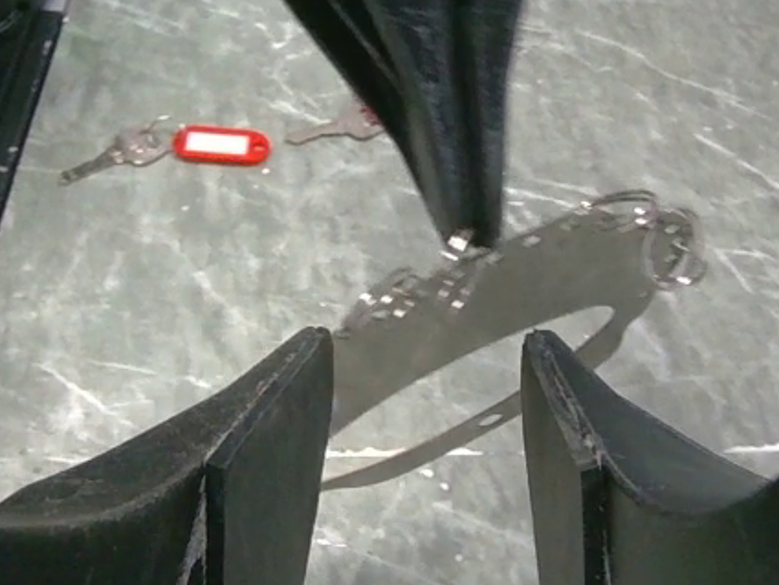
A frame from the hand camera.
<question>Along the approach axis only, how far from the fingertips to the thin metal key at column 138, row 147?</question>
<answer>21.6 cm</answer>
<question>Is the red-tagged key at column 202, row 143 less than 14 cm from the gripper's fingertips? Reply YES or NO.</question>
<answer>NO</answer>
<question>Where does the thin metal key at column 138, row 147 sit laterally compared with the fingertips?</question>
<answer>left: 15.7 cm</answer>
